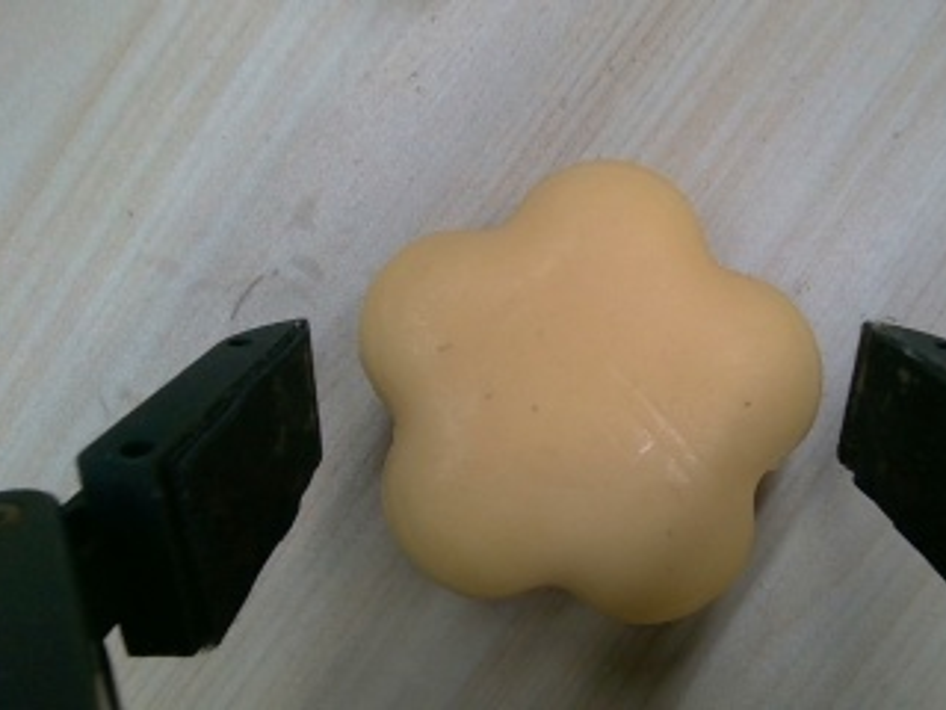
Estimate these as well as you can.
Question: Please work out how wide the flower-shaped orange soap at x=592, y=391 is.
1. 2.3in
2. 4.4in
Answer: 1. 2.3in

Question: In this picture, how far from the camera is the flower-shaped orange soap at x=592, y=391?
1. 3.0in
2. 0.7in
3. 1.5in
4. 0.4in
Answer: 1. 3.0in

